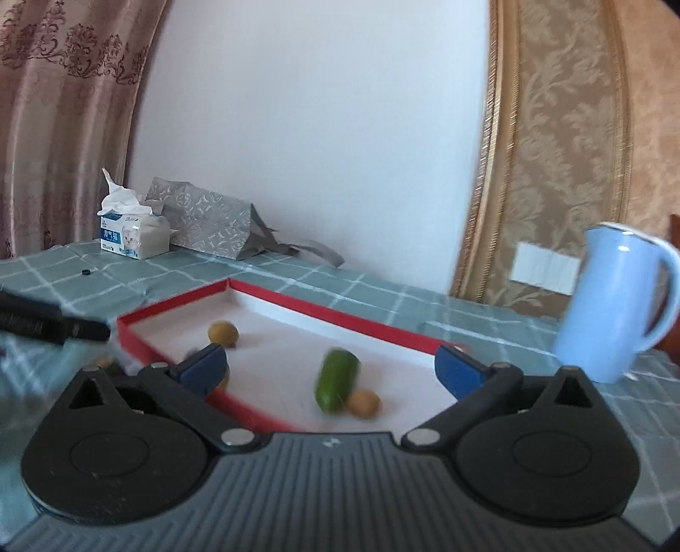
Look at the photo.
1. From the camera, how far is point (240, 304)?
41.5 cm.
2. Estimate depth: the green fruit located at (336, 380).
25.0 cm.
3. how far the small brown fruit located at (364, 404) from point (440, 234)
61.6 cm.
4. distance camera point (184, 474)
4.2 cm.
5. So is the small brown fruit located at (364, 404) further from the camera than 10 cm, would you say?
Yes.
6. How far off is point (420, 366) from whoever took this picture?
33.2 cm.
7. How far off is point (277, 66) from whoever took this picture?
81.4 cm.
